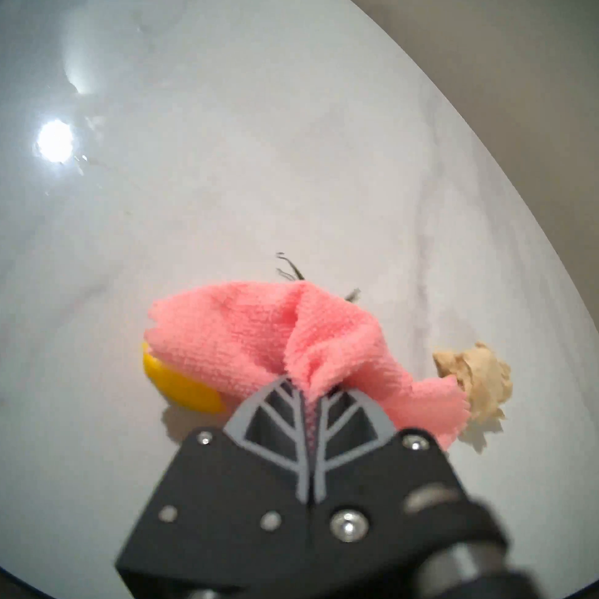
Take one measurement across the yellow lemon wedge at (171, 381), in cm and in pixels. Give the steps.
True size ≈ 3.3 cm
Opposite edges: (142, 361), (218, 413)
Size in pixels = √((218 − 142)² + (413 − 361)²) = 92 px
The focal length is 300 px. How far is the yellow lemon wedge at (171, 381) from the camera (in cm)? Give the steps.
Depth = focal length × true size / size in pixels = 300 × 3.3 / 92 = 10.8 cm
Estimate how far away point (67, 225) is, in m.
0.11
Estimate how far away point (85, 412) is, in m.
0.09
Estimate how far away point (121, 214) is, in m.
0.12
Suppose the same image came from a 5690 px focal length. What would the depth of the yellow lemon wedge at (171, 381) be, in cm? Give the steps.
Depth = focal length × true size / size in pixels = 5690 × 3.3 / 92 = 204.1 cm
